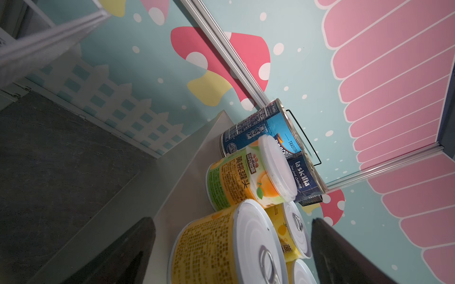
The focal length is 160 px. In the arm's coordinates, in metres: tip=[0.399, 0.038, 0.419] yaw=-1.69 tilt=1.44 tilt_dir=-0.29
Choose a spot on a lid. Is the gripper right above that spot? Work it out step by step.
Lid: pixel (275, 162)
Spot straight below the gripper: (164, 253)
Offset right in the image ≈ 0.047 m
Offset up in the image ≈ 0.070 m
Image right, in the arm's axes = (cos(yaw), sin(yaw)) = (cos(-1.69), sin(-1.69)) = (-0.119, -0.993)
Image up, in the arm's axes = (-sin(yaw), cos(yaw)) = (0.993, -0.119)
Move = offset right · image right + offset up · image up = 0.047 · (-0.119, -0.993) + 0.070 · (0.993, -0.119) = (0.064, -0.055) m
Goal = tip + move = (0.399, 0.038) + (0.064, -0.055) = (0.463, -0.017) m
Length of the move = √(0.064² + (-0.055)²) = 0.084 m
Lined up (within 0.02 m)? 0.084 ≥ 0.02, so no
